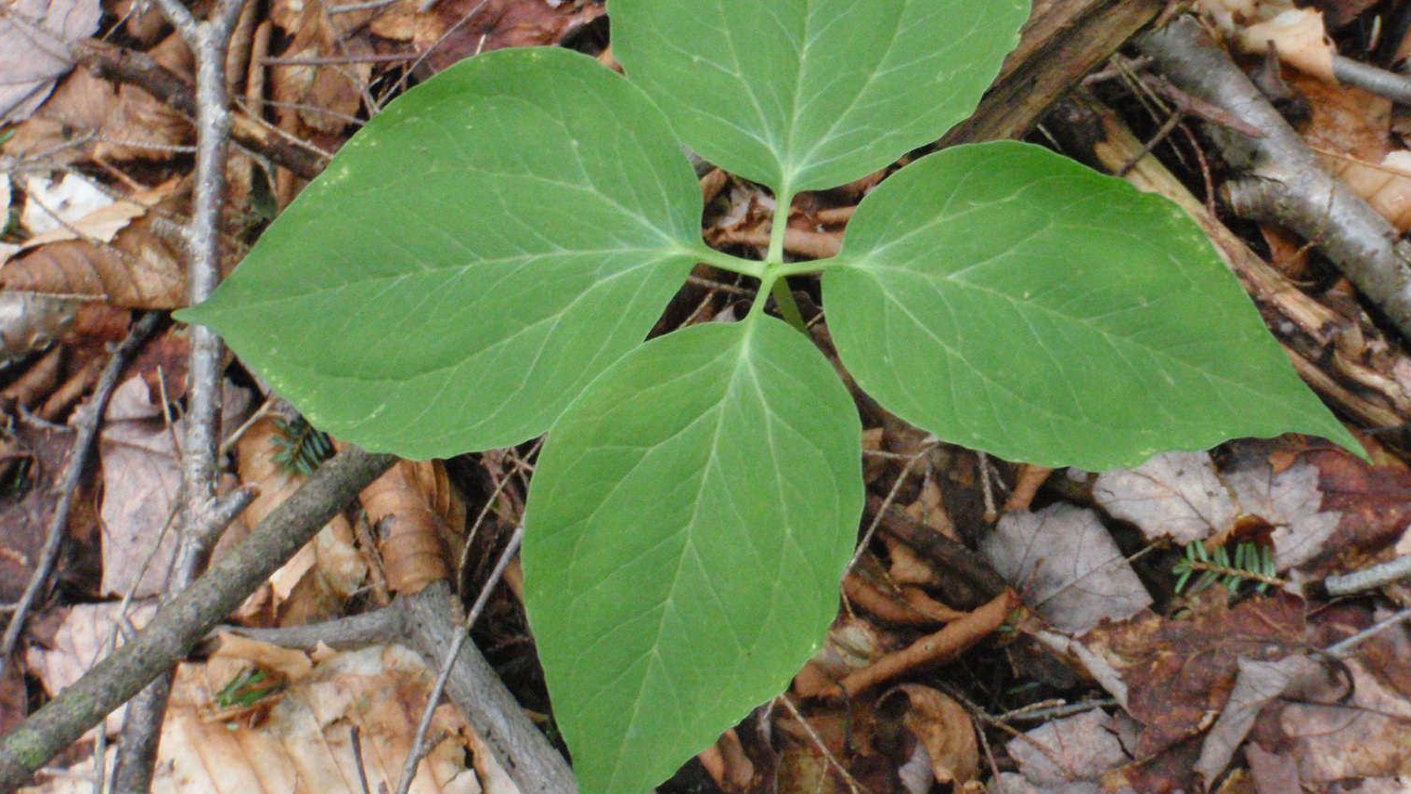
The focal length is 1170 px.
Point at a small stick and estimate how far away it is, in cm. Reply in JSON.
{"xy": [171, 630], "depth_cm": 23.0}
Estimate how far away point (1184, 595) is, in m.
0.268
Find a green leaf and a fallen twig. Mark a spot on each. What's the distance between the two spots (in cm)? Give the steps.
Green leaf: pixel (1053, 316), depth ~ 20.9 cm
Fallen twig: pixel (60, 513), depth ~ 31.6 cm
Difference in the image plane ~ 24.8 cm
Depth difference = 31.6 - 20.9 = 10.7 cm
Total distance = sqrt(difference in the image plane**2 + depth difference**2) = sqrt(24.8**2 + 10.7**2) = 27.0 cm
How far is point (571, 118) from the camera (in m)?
0.224
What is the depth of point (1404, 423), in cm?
26.2
